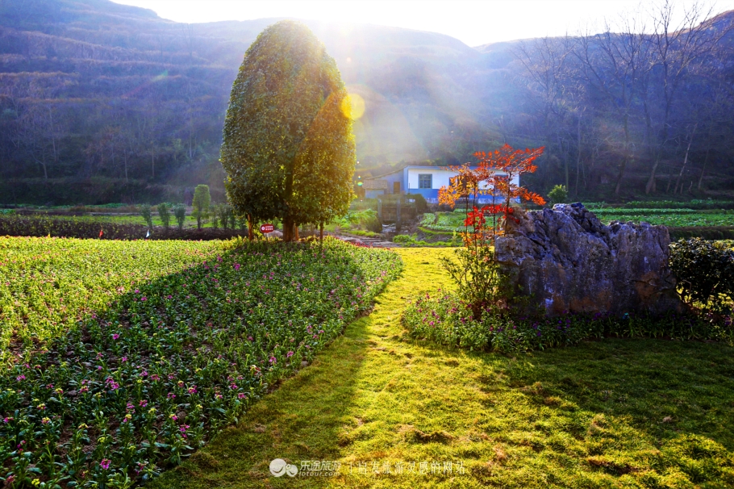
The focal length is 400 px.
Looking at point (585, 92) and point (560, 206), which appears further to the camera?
point (585, 92)

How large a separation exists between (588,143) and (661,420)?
5946 centimetres

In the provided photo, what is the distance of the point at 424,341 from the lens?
688 cm

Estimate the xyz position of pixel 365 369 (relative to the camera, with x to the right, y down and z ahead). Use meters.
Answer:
(-0.02, 1.85, 5.94)

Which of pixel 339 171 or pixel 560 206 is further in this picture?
pixel 339 171

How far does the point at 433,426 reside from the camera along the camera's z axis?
4.40 m

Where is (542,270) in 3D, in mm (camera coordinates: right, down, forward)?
(3117, 466, 7105)

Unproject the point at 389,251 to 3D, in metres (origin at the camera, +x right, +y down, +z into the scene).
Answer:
(0.91, 0.27, 15.76)

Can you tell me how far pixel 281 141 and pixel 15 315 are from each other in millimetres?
8276

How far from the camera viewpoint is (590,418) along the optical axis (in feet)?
14.6

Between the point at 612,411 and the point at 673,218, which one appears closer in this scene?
the point at 612,411

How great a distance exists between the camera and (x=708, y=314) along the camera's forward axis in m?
7.45

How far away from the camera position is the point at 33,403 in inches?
170

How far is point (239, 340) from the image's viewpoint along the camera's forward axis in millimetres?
6449

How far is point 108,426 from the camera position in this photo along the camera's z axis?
13.4 feet

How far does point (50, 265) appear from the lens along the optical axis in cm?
981

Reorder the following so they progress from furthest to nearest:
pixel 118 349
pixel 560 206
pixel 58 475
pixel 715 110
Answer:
1. pixel 715 110
2. pixel 560 206
3. pixel 118 349
4. pixel 58 475

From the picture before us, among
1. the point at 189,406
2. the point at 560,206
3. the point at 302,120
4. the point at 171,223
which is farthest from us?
the point at 171,223

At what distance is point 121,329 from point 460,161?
1861 inches

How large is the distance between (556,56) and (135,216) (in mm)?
65217

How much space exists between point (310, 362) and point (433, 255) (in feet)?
33.7

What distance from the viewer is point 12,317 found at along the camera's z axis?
6512 mm

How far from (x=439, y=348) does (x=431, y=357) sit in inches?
13.8
